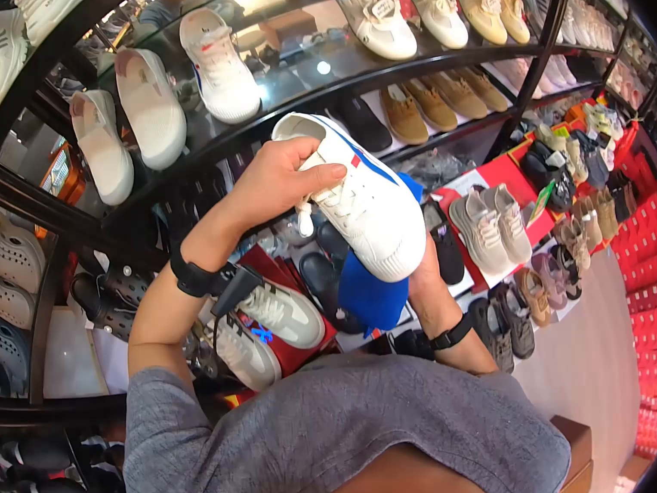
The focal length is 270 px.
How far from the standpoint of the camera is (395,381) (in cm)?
24.4

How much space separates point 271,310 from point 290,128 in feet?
1.125

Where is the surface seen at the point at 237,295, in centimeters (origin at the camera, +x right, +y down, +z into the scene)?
(-10.2, 5.6, 28.4)

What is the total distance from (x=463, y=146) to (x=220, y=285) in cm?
115.2

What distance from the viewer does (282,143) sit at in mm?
235

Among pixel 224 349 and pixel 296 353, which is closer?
pixel 224 349

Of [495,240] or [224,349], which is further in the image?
[495,240]

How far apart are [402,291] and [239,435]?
9.42 inches

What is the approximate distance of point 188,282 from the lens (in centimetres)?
24.6

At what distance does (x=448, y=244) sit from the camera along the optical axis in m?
0.612

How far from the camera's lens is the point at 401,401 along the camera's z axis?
0.218 metres

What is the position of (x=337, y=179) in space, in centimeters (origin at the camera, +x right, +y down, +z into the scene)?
(0.9, -6.4, 24.8)

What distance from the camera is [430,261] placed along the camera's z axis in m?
0.310

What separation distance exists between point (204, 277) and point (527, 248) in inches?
29.74

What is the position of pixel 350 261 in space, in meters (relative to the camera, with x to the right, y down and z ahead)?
(0.027, 0.018, 0.323)

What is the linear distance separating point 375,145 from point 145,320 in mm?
612

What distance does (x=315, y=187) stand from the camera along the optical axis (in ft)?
0.793

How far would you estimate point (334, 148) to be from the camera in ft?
0.850

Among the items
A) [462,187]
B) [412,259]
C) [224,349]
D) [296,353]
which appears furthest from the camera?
[462,187]

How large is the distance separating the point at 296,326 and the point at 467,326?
31.9 cm

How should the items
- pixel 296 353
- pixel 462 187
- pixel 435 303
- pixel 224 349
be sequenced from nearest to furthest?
pixel 435 303, pixel 224 349, pixel 296 353, pixel 462 187

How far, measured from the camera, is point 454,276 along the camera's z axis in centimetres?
63.9
